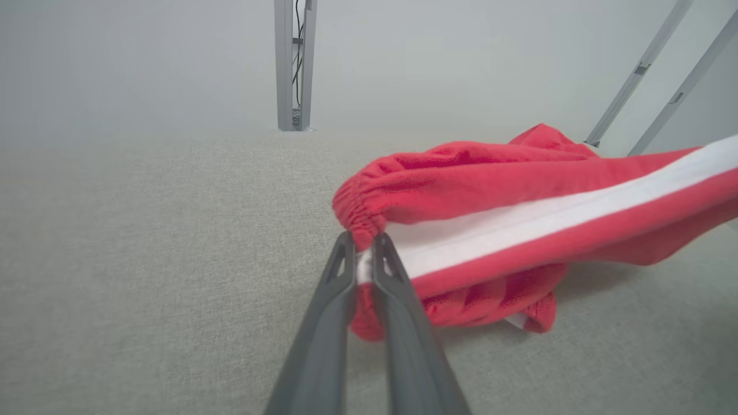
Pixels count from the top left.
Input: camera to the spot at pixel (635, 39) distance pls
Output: 73.6 centimetres
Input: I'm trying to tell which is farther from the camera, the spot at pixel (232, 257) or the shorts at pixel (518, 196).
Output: The spot at pixel (232, 257)
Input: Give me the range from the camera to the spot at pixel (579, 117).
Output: 87.3 centimetres
